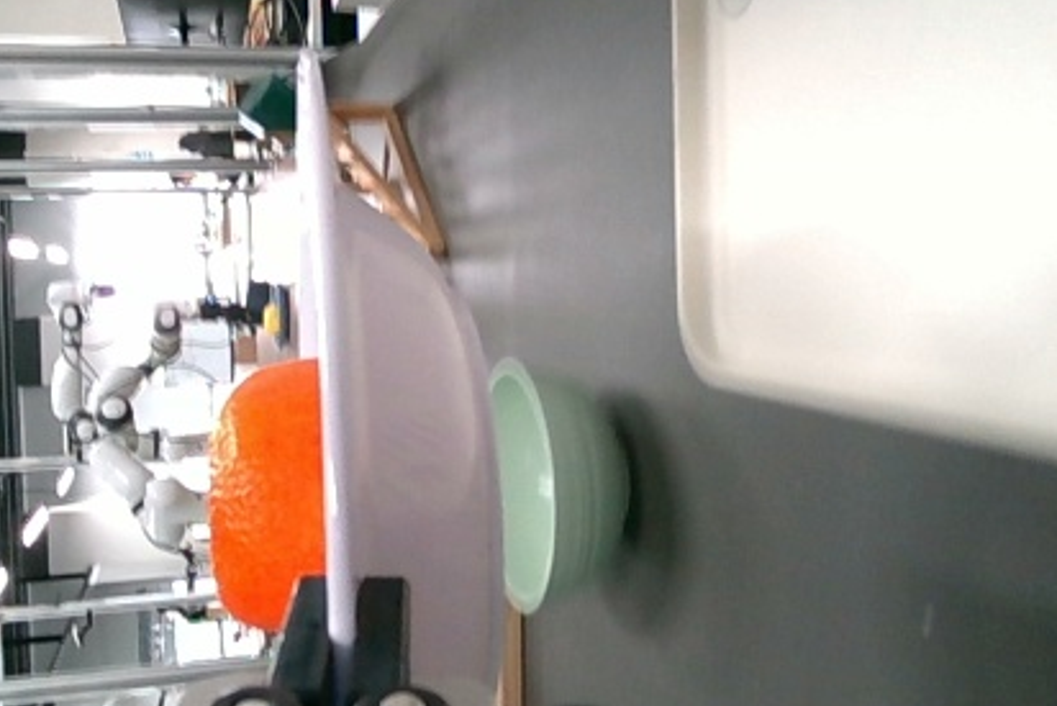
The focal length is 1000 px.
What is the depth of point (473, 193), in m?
0.836
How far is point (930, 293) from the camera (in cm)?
30.9
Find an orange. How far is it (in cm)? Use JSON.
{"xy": [268, 437], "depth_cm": 21.9}
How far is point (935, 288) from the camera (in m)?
0.307
